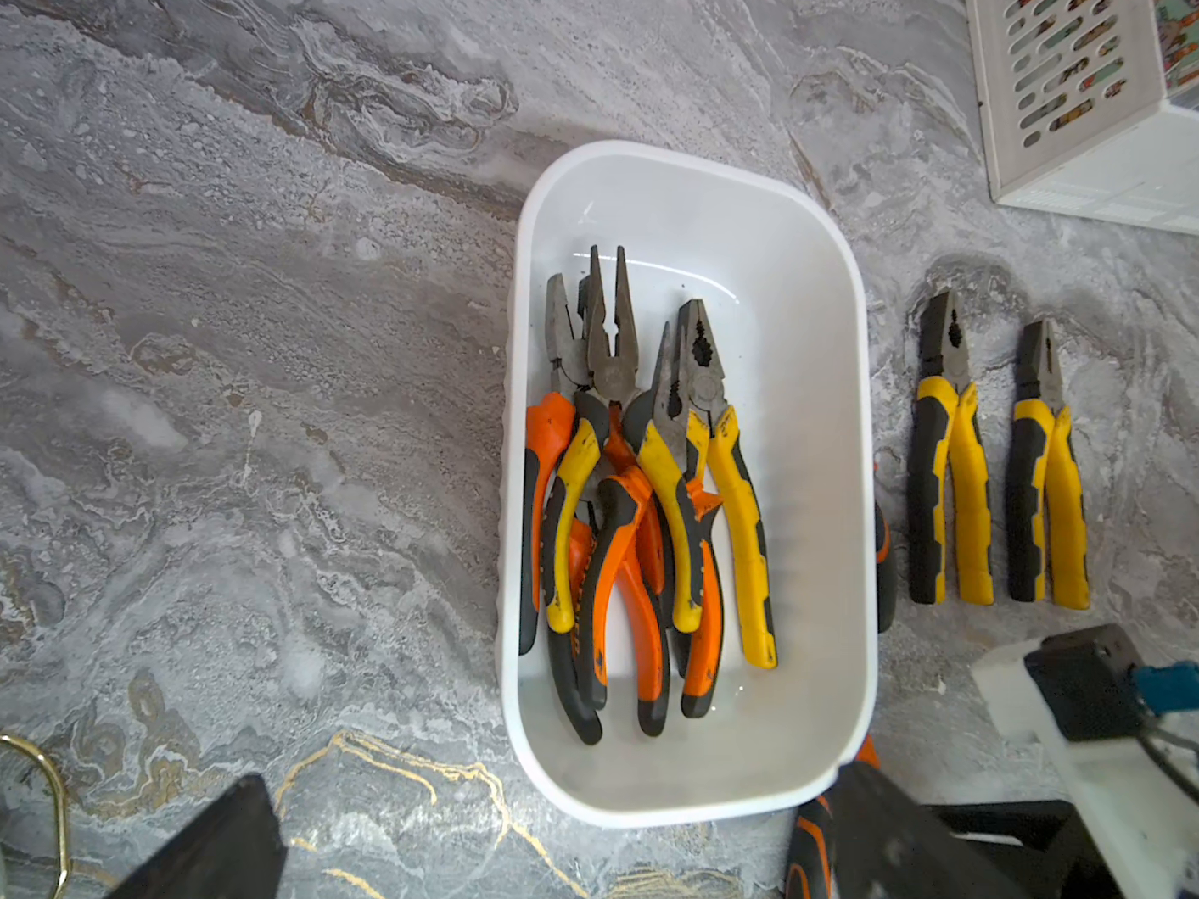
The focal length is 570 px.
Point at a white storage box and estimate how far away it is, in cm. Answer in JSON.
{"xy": [724, 237], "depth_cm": 27.5}
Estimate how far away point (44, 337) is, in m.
0.218
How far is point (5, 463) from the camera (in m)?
0.211
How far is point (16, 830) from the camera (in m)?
0.201
